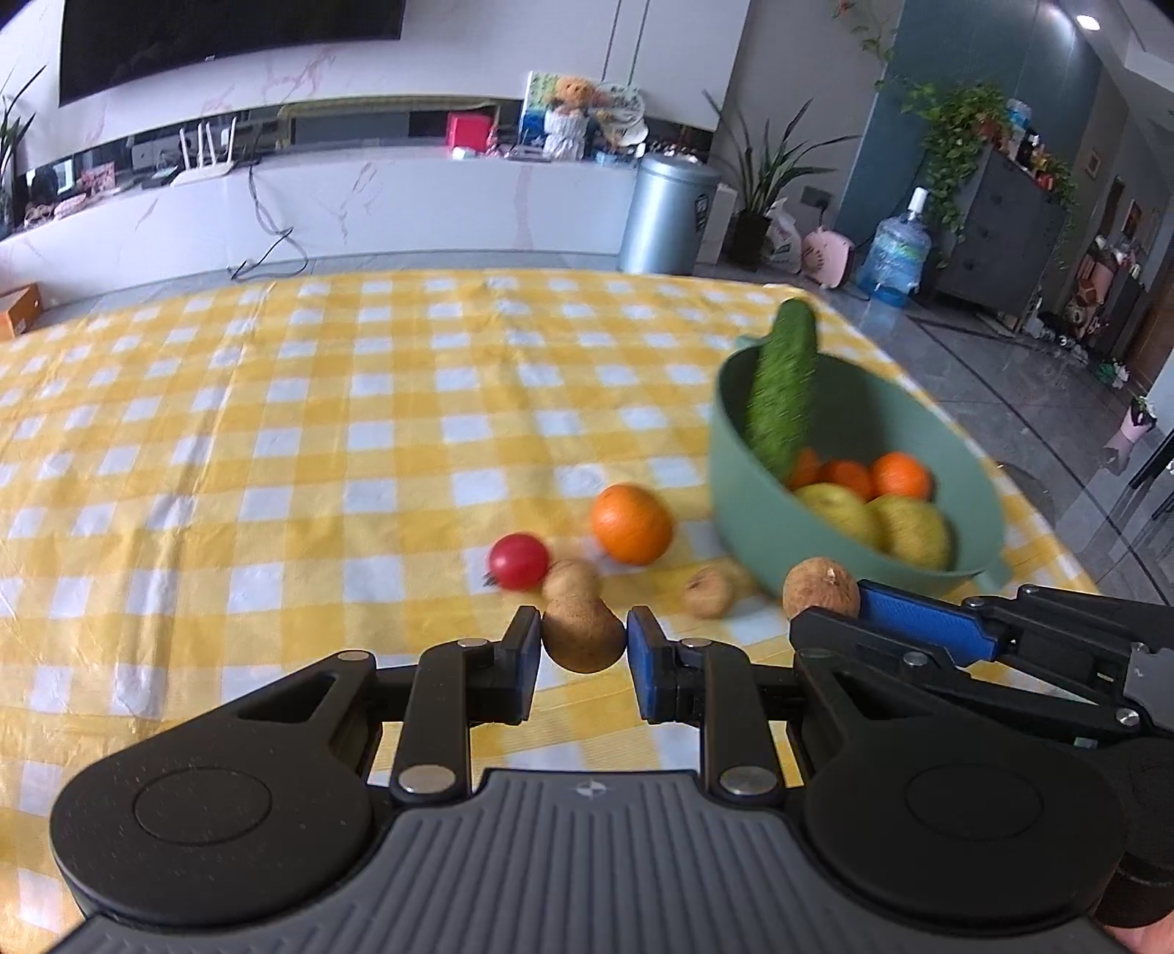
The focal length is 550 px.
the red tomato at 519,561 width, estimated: 0.031 meters
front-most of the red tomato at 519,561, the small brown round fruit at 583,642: the small brown round fruit
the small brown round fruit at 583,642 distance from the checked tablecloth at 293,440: 0.265 meters
